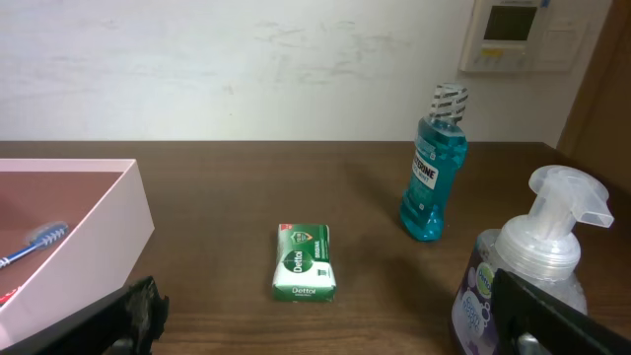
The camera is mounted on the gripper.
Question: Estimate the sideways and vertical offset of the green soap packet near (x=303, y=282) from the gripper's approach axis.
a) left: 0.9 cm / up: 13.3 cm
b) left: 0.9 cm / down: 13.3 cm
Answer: b) left: 0.9 cm / down: 13.3 cm

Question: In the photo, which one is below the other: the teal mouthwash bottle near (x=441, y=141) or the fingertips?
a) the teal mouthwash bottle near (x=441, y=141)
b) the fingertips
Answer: b) the fingertips

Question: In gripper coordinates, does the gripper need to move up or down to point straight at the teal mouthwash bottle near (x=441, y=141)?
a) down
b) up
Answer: a) down

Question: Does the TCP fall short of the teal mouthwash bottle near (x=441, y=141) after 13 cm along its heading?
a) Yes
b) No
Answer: a) Yes

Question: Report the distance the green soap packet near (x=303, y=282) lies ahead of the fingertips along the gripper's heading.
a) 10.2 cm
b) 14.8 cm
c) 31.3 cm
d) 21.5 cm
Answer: b) 14.8 cm

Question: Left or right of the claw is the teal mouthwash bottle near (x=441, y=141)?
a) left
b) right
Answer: b) right

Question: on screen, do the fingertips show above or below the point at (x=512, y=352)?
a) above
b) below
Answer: a) above

